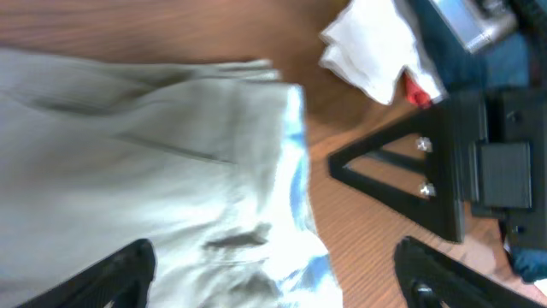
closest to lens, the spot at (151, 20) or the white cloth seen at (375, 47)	the spot at (151, 20)
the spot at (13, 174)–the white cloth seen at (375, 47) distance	36cm
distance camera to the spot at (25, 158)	19cm
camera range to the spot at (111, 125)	22cm
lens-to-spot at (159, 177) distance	22cm
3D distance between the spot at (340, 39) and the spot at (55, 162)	29cm
